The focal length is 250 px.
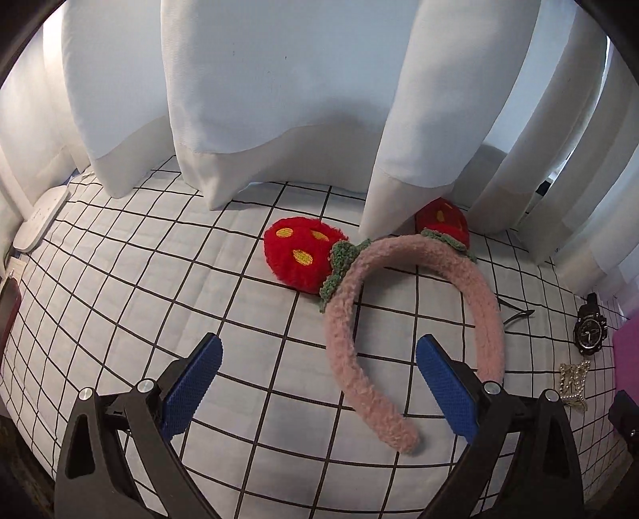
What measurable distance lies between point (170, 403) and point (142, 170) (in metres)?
0.306

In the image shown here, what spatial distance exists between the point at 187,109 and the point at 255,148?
0.069m

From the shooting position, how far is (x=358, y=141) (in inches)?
8.61

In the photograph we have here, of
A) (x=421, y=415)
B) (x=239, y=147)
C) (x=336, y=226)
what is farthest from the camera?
(x=336, y=226)

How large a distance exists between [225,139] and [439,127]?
0.156m

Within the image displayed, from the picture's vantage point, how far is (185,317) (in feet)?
0.534

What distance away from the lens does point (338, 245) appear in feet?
0.511

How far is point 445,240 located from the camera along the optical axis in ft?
0.591

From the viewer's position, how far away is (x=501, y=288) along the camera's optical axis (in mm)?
198

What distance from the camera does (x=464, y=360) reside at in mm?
159

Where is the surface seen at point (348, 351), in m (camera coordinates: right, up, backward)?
(0.017, -0.049, -0.135)

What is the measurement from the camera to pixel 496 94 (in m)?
0.097

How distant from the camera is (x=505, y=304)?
0.606ft

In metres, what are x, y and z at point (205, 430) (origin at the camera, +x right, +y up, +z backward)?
(-0.075, -0.108, -0.122)

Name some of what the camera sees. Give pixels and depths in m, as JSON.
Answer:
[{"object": "white grid-pattern cover", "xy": [160, 280], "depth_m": 0.176}, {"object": "fuzzy pink headband", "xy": [489, 319], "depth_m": 0.157}]

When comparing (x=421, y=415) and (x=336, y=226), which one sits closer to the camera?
(x=421, y=415)

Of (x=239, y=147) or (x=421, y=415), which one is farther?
(x=239, y=147)

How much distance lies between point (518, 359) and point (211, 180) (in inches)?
12.92
